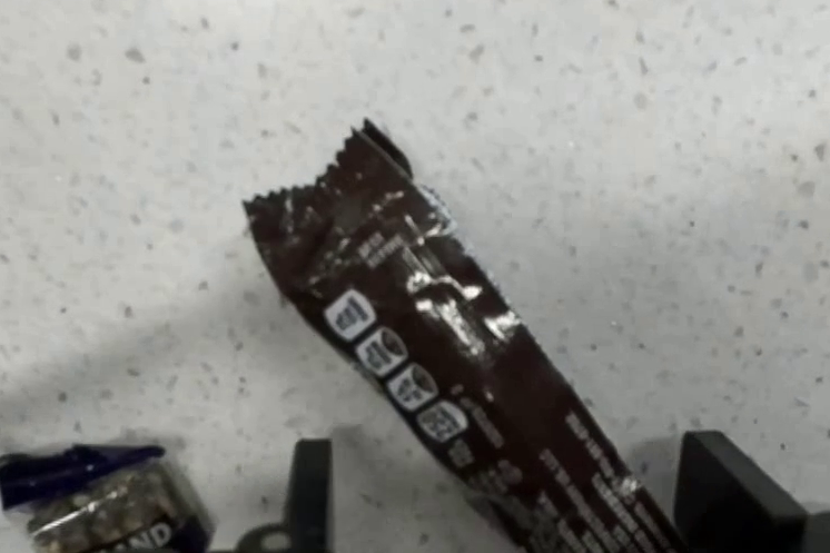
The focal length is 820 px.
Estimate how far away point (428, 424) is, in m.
0.15
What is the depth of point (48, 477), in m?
0.18
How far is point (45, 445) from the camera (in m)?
0.19
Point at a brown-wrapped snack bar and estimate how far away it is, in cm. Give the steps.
Location: (373, 267)
Endpoints: (450, 469), (568, 384)
Span in the image = √((568 − 450)² + (469 − 384)²) = 145 px
True span ≈ 2.6 cm
Distance from the camera = focal length × true span / span in the image = 820 × 2.6 / 145 = 14.7 cm
